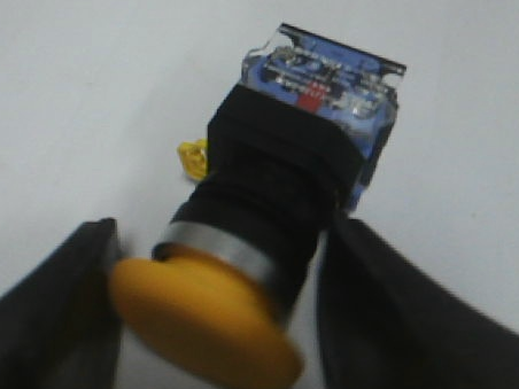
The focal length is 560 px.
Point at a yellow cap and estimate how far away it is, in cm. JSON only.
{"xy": [206, 317], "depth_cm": 9.5}
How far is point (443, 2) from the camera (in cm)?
18.5
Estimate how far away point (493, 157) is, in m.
0.150
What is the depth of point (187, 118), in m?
0.157
